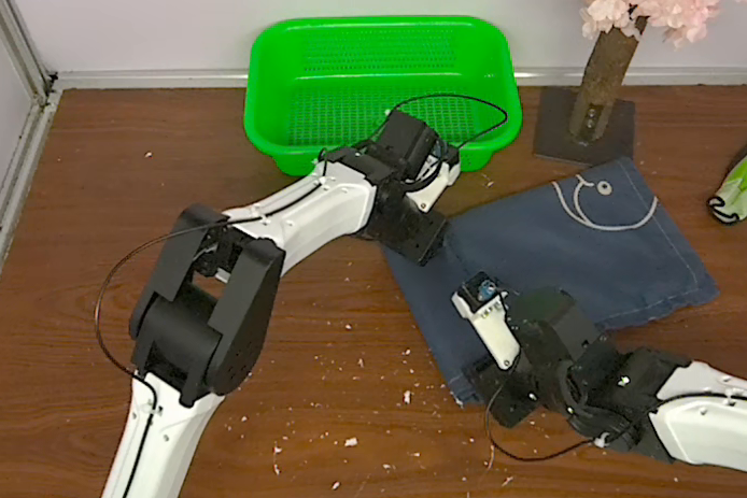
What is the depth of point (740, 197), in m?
1.06
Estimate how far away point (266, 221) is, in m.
0.64
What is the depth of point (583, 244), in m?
1.03
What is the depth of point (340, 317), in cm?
97.8
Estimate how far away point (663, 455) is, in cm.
61.1
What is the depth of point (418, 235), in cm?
93.5
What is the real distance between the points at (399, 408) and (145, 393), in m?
0.37
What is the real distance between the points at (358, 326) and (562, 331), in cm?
35.1
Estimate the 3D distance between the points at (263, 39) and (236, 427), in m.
0.56
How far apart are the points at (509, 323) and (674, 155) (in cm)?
55.8
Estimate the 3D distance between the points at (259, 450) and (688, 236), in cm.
60.7
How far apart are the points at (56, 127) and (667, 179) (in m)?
0.91
